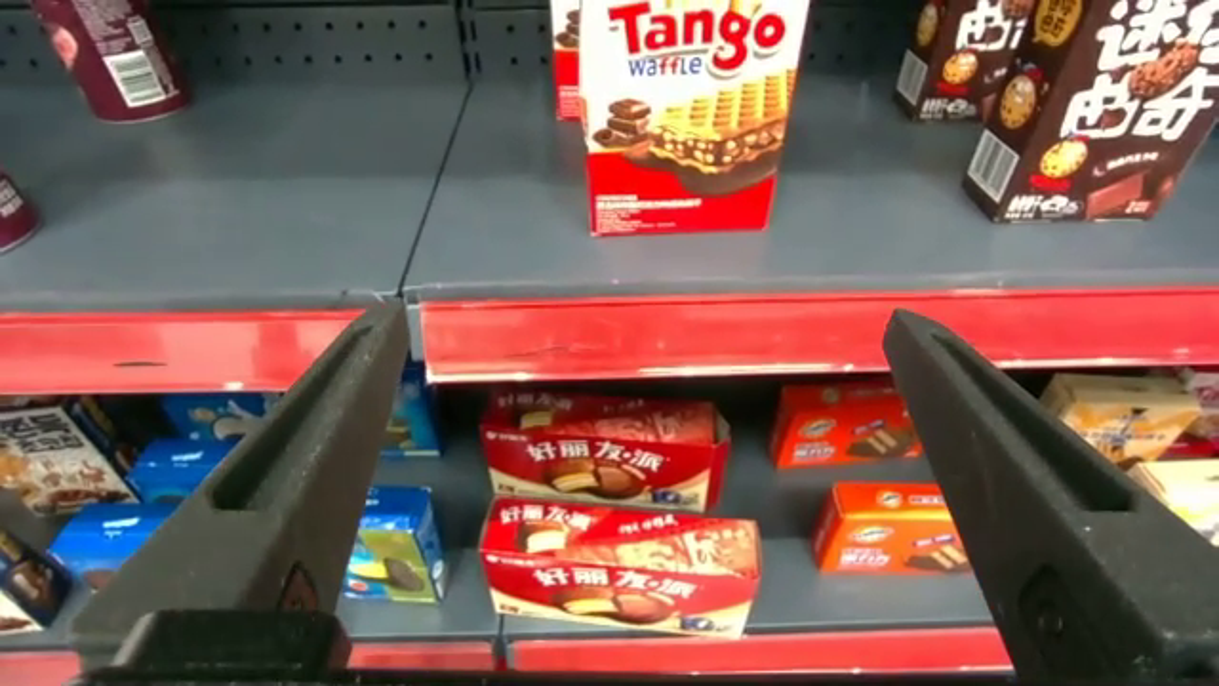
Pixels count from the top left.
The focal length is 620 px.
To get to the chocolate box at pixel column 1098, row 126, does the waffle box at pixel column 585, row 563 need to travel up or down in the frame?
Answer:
Up
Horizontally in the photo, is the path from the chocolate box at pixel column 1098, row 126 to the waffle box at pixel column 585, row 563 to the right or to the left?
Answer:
Left
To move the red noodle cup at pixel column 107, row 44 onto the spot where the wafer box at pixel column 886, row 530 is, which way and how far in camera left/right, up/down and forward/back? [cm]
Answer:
Right: 60.1 cm; down: 37.8 cm; forward: 13.4 cm
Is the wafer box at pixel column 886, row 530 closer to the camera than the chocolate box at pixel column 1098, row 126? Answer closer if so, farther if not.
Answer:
Farther
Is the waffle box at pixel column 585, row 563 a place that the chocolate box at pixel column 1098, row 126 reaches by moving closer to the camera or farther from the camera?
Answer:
Farther
